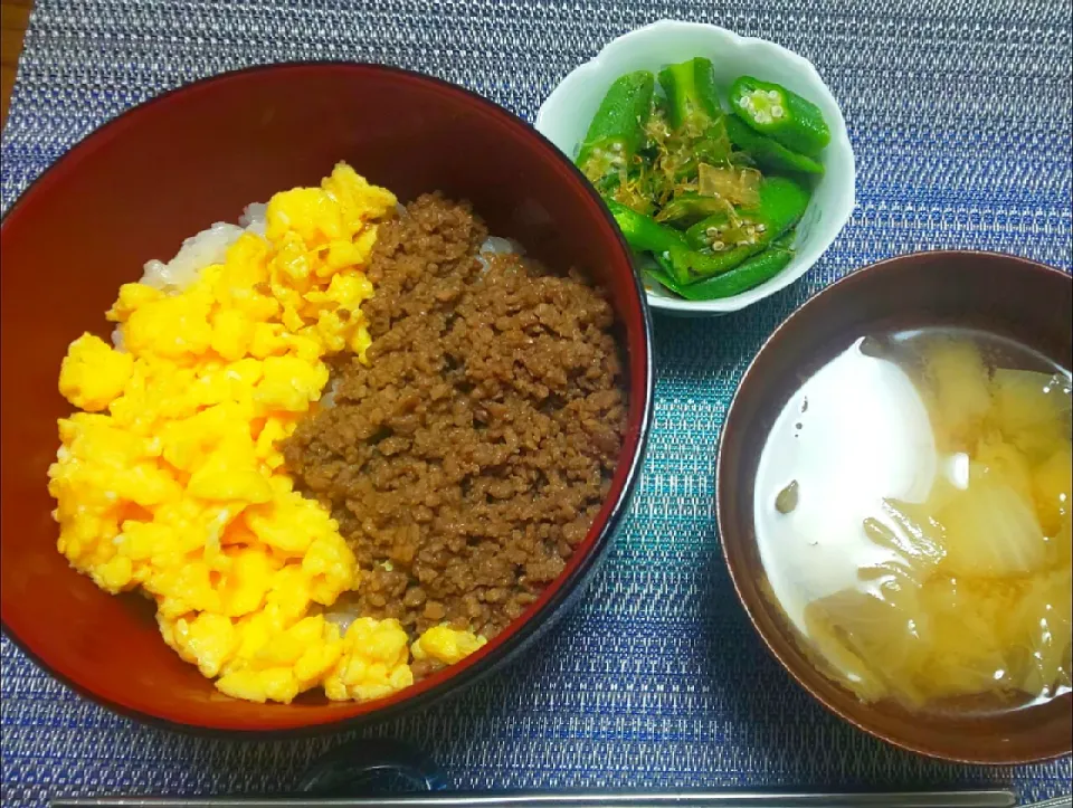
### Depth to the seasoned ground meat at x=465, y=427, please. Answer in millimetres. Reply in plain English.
The distance between the lens and the seasoned ground meat at x=465, y=427 is 270 millimeters.

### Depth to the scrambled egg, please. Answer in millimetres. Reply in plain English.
The distance between the lens and the scrambled egg is 258 millimeters.

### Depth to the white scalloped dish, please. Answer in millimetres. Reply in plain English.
The distance between the lens and the white scalloped dish is 310 millimeters.

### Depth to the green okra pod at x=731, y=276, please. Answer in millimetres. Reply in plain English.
The distance between the lens and the green okra pod at x=731, y=276 is 300 millimeters.

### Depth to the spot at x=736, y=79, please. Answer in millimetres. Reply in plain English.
The distance between the lens and the spot at x=736, y=79 is 310 millimeters.

